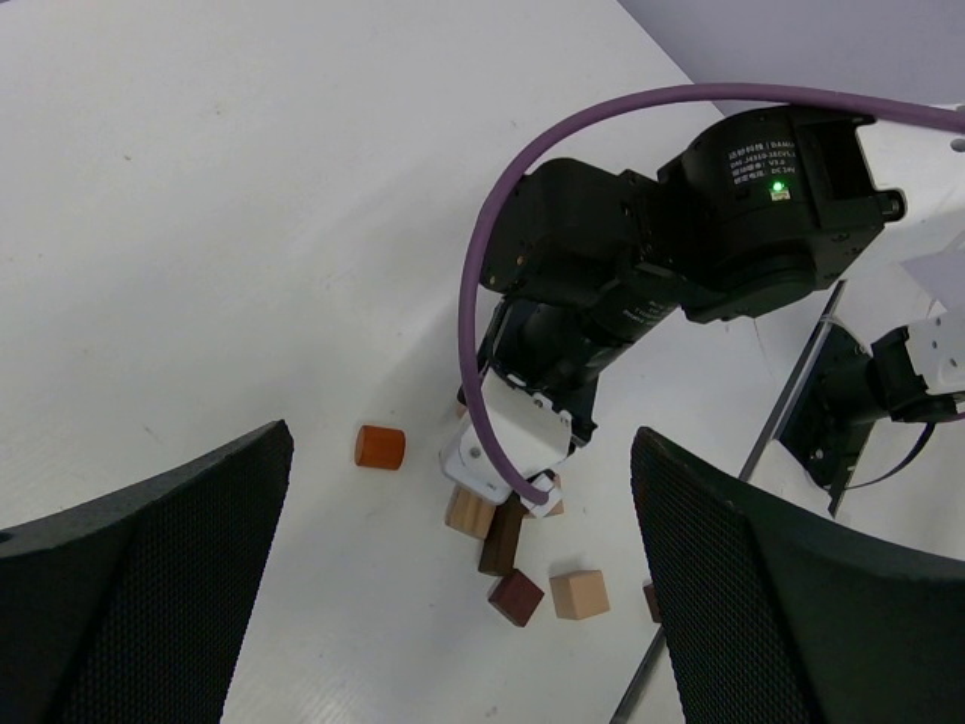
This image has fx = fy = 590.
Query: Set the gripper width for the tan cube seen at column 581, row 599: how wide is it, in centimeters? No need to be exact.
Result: My estimate is 4 cm.
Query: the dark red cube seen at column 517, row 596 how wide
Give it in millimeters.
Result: It's about 33 mm across.
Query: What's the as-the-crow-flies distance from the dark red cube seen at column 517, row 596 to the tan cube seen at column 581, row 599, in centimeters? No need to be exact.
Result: It's about 5 cm.
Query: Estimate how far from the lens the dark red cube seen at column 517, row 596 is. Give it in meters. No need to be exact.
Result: Its depth is about 0.43 m.
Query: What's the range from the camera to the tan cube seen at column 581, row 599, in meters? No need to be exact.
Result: It's roughly 0.43 m from the lens.
